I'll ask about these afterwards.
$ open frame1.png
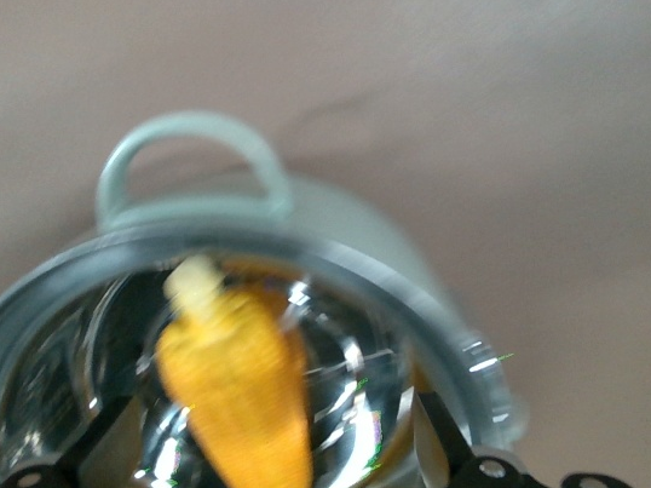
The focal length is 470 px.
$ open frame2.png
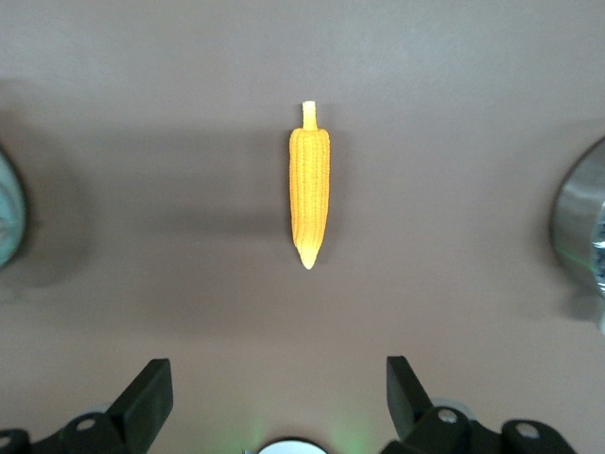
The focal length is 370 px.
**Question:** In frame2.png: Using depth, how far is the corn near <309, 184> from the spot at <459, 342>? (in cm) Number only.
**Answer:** 33.4

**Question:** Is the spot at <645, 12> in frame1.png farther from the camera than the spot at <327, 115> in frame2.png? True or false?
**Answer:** False.

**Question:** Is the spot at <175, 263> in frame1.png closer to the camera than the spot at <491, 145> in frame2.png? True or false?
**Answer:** True.

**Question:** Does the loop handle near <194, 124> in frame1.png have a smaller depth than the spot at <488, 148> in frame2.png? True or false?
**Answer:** True.

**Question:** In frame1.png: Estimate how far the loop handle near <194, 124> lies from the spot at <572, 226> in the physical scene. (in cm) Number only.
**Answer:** 25.0

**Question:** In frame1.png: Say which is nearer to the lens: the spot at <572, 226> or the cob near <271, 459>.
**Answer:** cob near <271, 459>

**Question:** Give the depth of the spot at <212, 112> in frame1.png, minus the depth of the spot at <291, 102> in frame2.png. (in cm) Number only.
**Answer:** -15.2

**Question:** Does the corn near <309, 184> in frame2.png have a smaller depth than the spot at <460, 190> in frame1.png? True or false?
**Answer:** False.

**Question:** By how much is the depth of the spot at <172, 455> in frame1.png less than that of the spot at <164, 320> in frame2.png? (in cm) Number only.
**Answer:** 29.0

